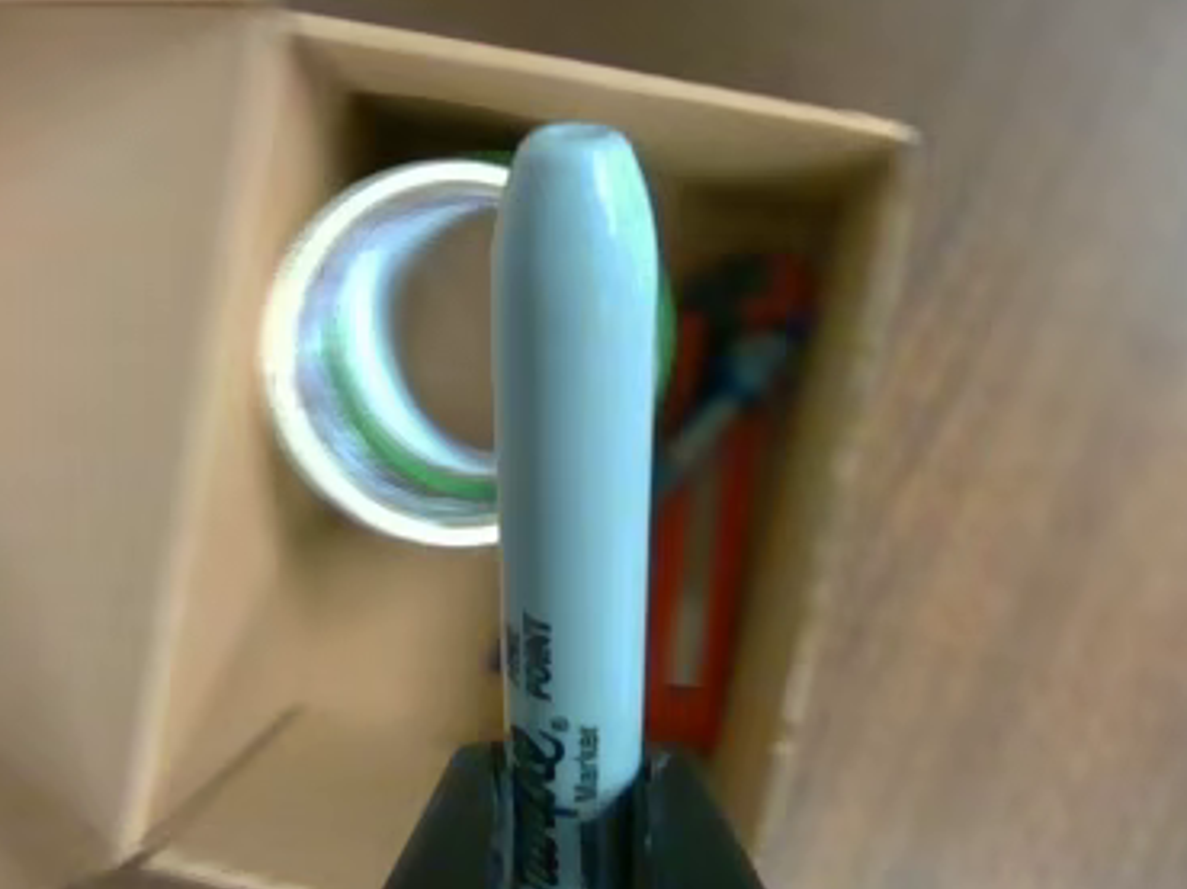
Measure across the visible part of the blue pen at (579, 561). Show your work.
True size ~ 1.1 cm
Edges: (502, 561), (646, 561)
Size in the image = 646 - 502 = 144 px
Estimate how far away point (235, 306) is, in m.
0.247
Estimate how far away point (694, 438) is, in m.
0.309
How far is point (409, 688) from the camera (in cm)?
32.9
